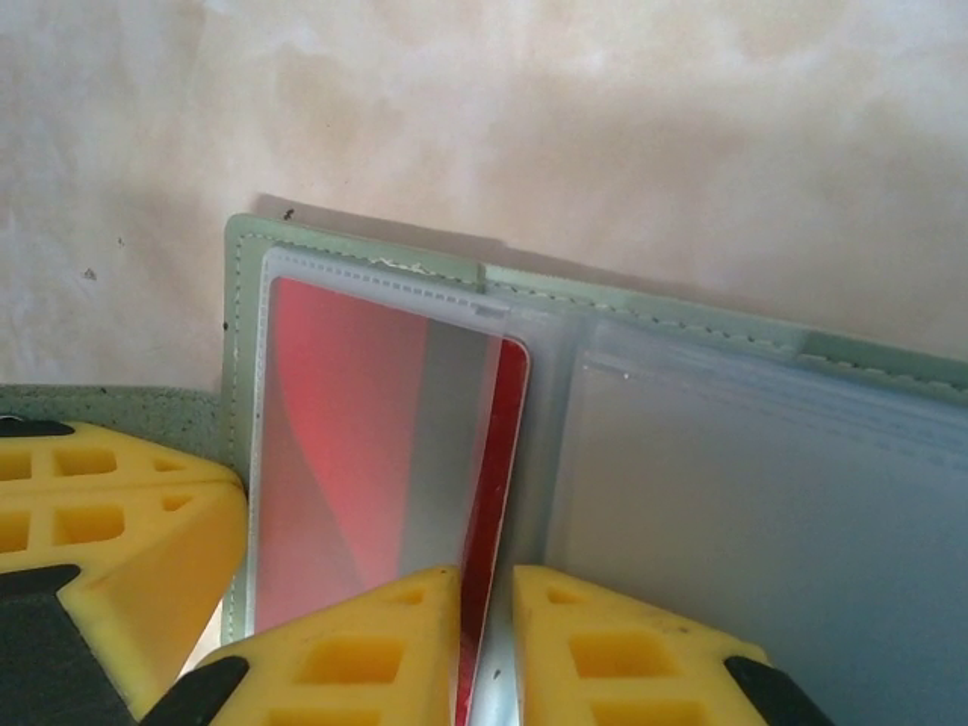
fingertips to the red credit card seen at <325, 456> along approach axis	2.5 cm
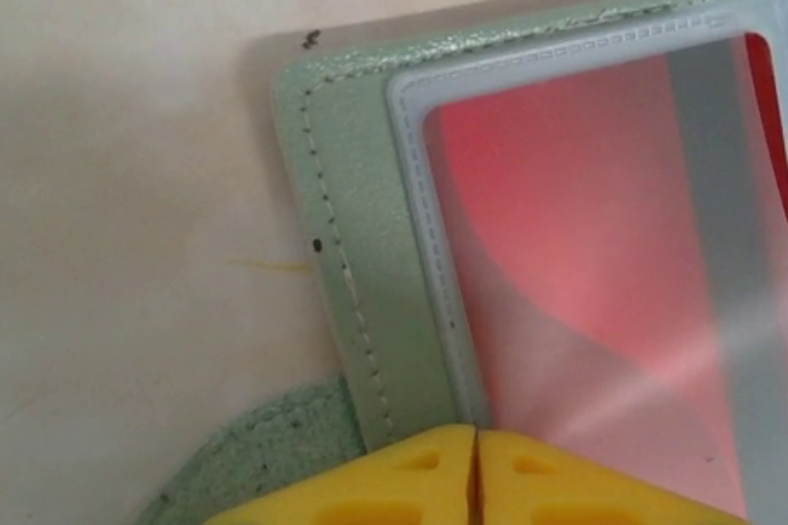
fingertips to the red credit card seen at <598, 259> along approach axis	1.6 cm
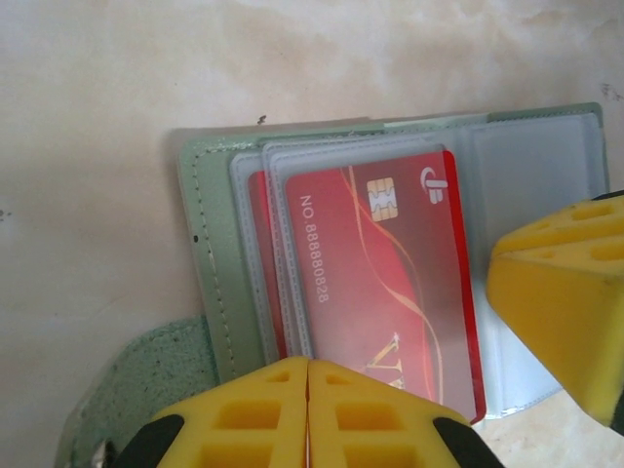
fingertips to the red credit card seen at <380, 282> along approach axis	1.9 cm
